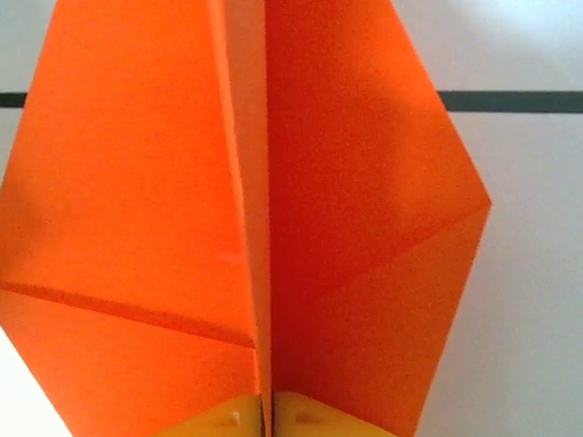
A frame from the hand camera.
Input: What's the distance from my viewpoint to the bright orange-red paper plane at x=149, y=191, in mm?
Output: 108 mm.
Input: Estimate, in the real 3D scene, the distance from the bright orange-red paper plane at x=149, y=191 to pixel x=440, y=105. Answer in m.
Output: 0.064 m.
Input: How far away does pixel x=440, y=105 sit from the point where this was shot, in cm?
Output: 9.4 cm.
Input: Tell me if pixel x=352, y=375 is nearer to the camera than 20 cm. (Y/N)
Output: Y.
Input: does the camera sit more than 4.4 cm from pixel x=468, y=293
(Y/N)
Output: Y.
